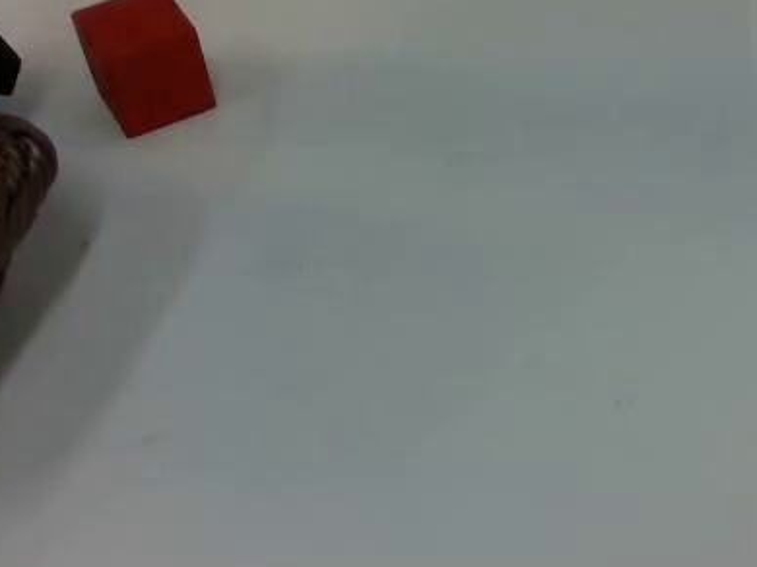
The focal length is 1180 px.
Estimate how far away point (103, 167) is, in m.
0.595
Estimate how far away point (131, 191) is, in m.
0.583
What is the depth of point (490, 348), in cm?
50.9
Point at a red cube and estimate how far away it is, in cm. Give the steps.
Pixel: (142, 59)
Endpoints: (94, 78), (198, 41)
Size in pixels = √((198 − 94)² + (78 − 41)²) = 110 px
True size ≈ 5.3 cm
Distance from the camera = focal length × true size / size in pixels = 1180 × 5.3 / 110 = 56.9 cm
